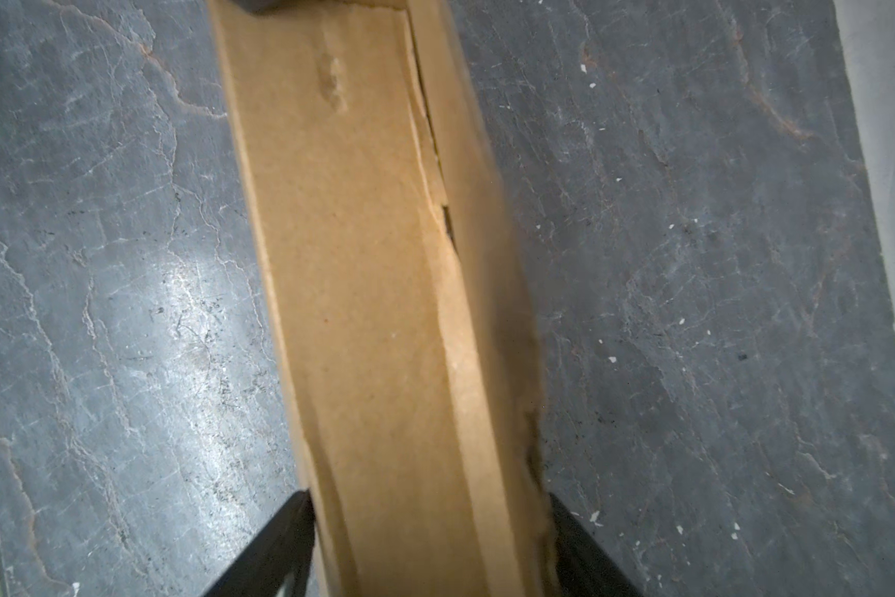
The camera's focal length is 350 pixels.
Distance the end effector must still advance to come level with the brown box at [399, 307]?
0.009 m
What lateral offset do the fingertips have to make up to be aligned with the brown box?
0.004 m to the left
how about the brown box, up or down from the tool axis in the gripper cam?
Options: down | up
up
